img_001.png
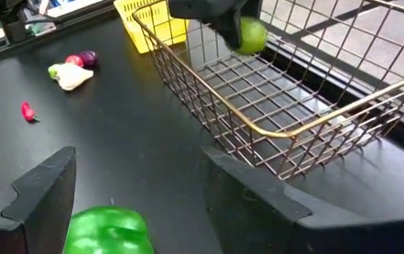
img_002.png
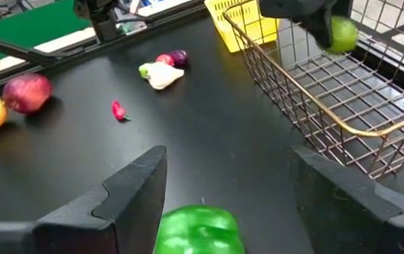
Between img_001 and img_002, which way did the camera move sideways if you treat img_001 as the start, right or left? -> left
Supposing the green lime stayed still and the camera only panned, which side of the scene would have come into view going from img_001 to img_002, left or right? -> left
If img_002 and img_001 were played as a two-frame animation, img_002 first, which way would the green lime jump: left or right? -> left
